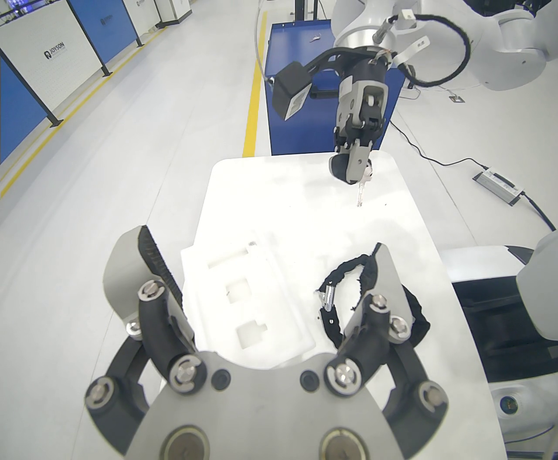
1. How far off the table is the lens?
~0.456 meters
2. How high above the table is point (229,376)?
~0.383 meters
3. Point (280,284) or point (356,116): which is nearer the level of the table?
point (280,284)
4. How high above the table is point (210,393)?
~0.386 meters
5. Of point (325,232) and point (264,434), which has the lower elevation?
point (325,232)
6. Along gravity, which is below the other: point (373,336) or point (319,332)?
point (319,332)
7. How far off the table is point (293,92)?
~0.351 meters
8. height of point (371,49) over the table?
~0.370 meters
